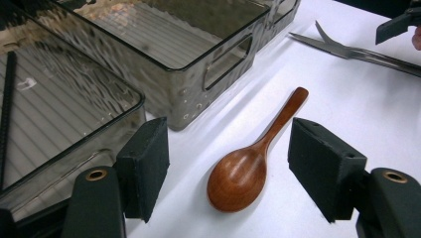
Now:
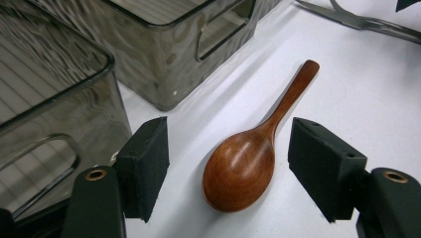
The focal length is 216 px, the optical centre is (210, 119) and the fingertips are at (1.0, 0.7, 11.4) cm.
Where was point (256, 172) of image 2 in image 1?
[251, 182]
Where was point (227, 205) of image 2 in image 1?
[227, 207]
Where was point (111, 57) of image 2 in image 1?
[143, 95]
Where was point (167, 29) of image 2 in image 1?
[181, 72]
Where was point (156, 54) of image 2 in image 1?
[172, 88]
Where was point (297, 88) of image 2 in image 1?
[288, 112]
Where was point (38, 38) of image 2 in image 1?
[83, 75]
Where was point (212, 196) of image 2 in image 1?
[215, 200]
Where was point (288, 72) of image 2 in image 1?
[281, 98]
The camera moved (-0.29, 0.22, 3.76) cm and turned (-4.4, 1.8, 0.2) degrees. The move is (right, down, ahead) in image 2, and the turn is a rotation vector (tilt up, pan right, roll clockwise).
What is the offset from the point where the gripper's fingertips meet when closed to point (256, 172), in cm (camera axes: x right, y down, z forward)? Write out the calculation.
Same point in image 1: (251, 182)
Lens distortion: small
With the camera's turn undone = (251, 182) rotated by (4.4, -1.8, -0.2) degrees = (243, 164)
Parallax in x = 243 − 256 = -13 px
Pixels from centre = 243 − 210 = 33 px
Depth = (focal length × move right − pixels from centre × move ahead) ÷ parallax = (216 × (-0.29) − 33 × 3.76) ÷ (-13) = (-62.64 − 124.08) ÷ (-13) = -186.72 ÷ (-13) = 14.4 cm
Right of the camera = (x − centre x) × depth ÷ focal length = (256 − 210) × 14.4 ÷ 216 = 3.1 cm
Down from the camera = (y − centre y) × depth ÷ focal length = (172 − 119) × 14.4 ÷ 216 = 3.5 cm
From the fingertips = (right, down, depth) − fingertips = (3.1, 3.5, 14.4) − (1.0, 0.7, 11.4) = (2.1, 2.8, 3.0) cm
Between the fingers? no
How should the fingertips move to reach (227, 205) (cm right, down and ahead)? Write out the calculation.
Same point in image 1: (227, 207)
Lens distortion: small
With the camera's turn undone = (227, 207) rotated by (4.4, -1.8, -0.2) degrees = (220, 188)
Parallax in y = 188 − 205 = -17 px
Pixels from centre = 188 − 119 = 69 px
Depth = (focal length × move down − pixels from centre × move ahead) ÷ parallax = (216 × 0.22 − 69 × 3.76) ÷ (-17) = (47.52 − 259.44) ÷ (-17) = -211.92 ÷ (-17) = 12.5 cm
Right of the camera = (x − centre x) × depth ÷ focal length = (227 − 210) × 12.5 ÷ 216 = 1.0 cm
Down from the camera = (y − centre y) × depth ÷ focal length = (205 − 119) × 12.5 ÷ 216 = 5.0 cm
From the fingertips = (right, down, depth) − fingertips = (1.0, 5.0, 12.5) − (1.0, 0.7, 11.4) = (0.0, 4.3, 1.1) cm
Between the fingers? no
